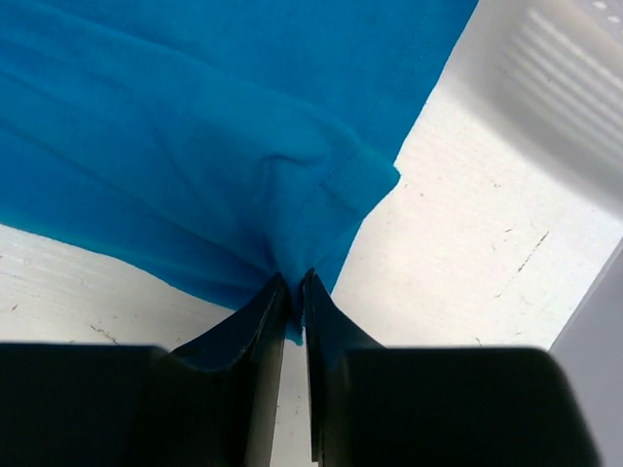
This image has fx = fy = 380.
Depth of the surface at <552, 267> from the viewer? 0.210 m
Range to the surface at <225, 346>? 0.077 m
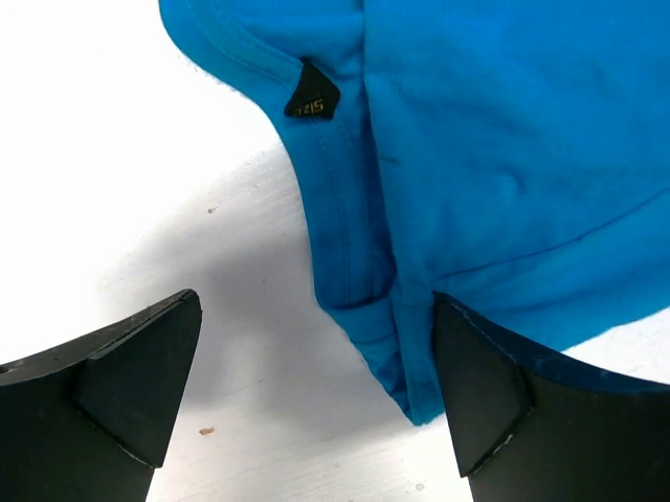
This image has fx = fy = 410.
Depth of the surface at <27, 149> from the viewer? 0.142 m
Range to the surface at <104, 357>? 0.087 m
